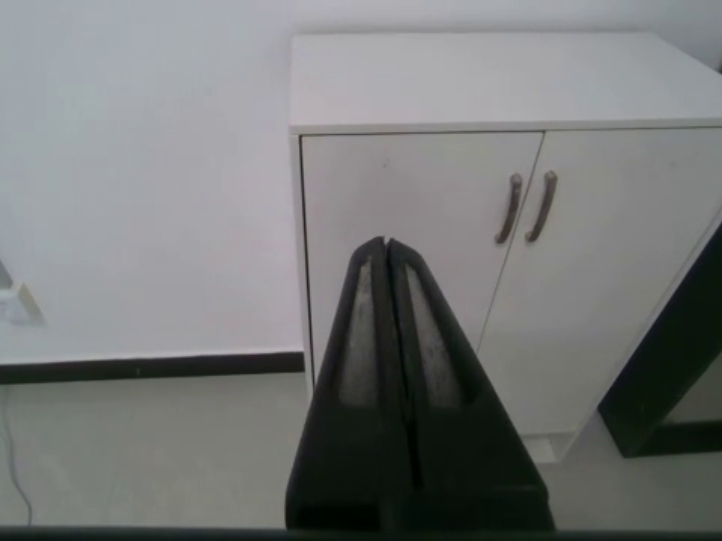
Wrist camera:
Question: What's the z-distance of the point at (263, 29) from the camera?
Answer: 68.8 cm.

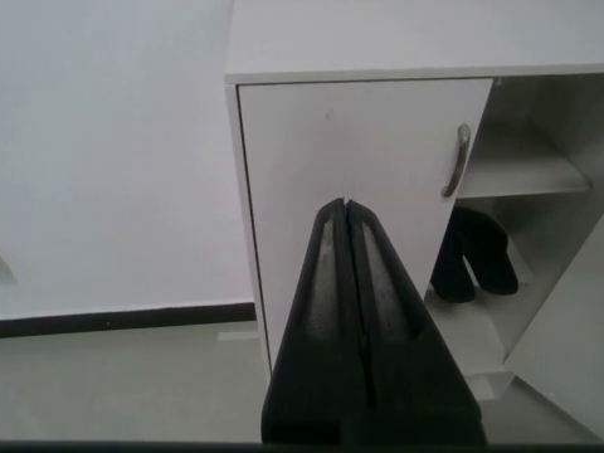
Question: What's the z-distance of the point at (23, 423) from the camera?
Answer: 94.5 cm.

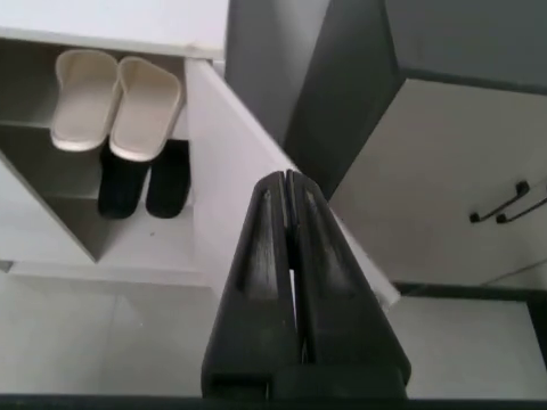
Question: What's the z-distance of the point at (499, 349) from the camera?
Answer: 115.3 cm.

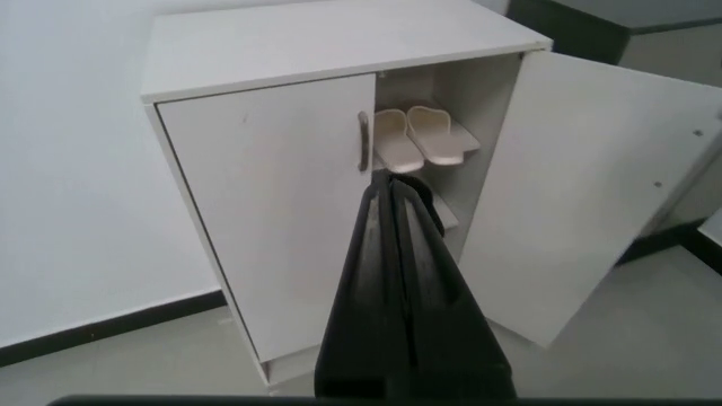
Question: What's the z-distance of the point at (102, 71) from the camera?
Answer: 60.5 cm.

